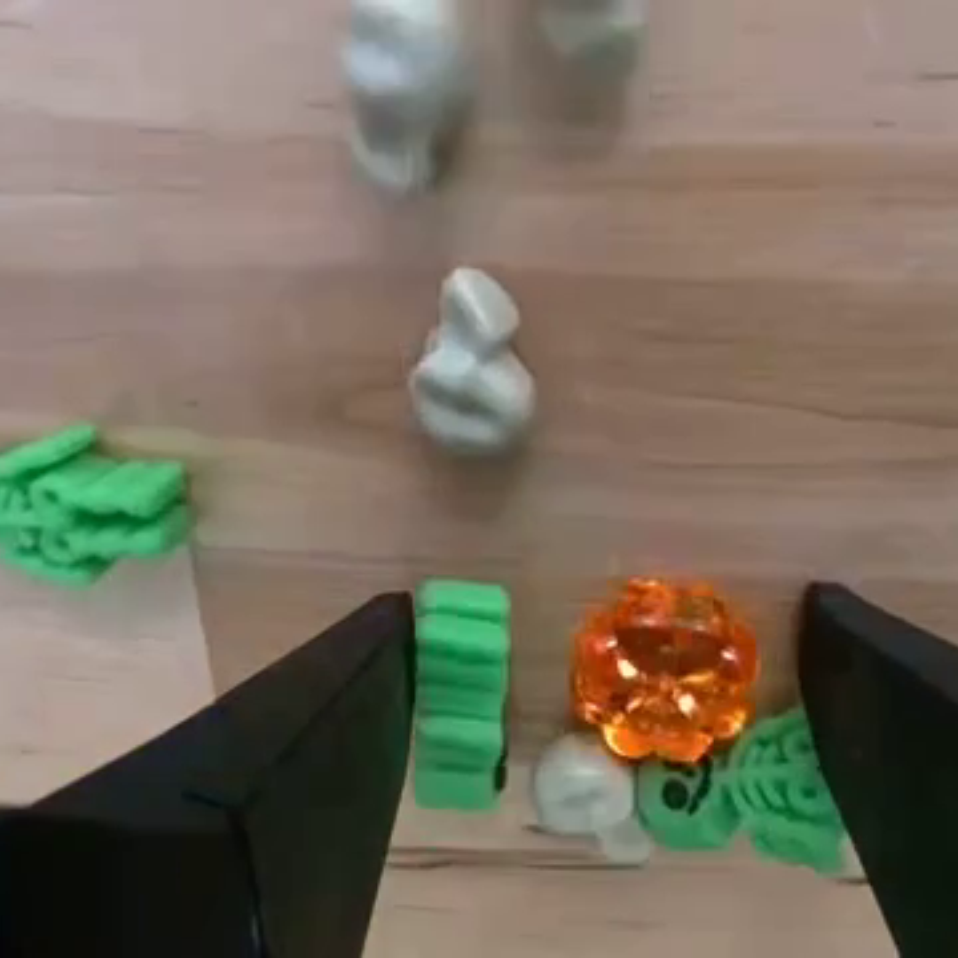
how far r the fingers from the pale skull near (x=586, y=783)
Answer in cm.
approx. 2.3 cm
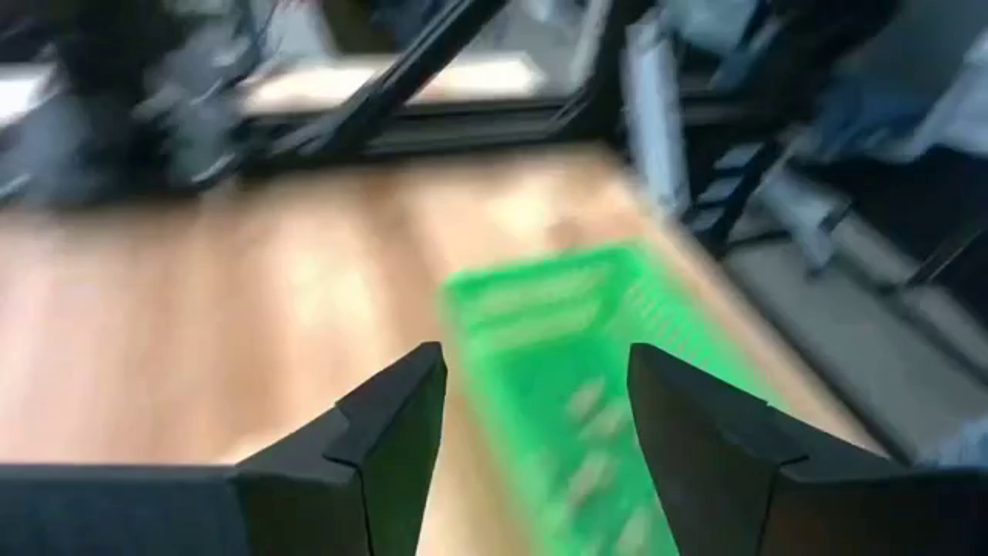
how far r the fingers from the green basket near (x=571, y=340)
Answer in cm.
approx. 18.2 cm
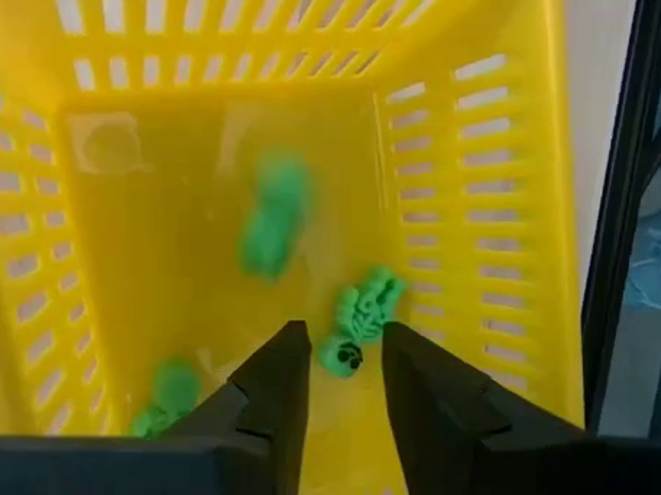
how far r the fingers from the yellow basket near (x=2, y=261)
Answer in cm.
approx. 7.1 cm
